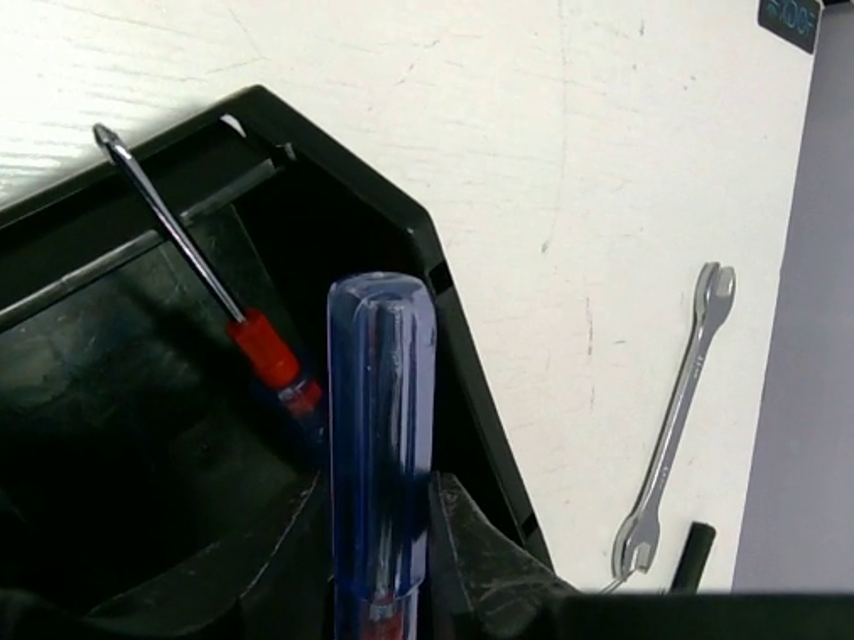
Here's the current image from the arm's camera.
the red-collared driver @ [267, 352] z-depth:
18.8 cm
fingertip-to-wrench @ [677, 423] lateral offset:
Right 19.4 cm
required lateral move for the red-collared driver @ [267, 352]:
Left
the wrench @ [677, 423] along-axis offset from the jaw tips:
20.4 cm
tool tip to the blue-handled screwdriver @ [377, 473]:
1.8 cm
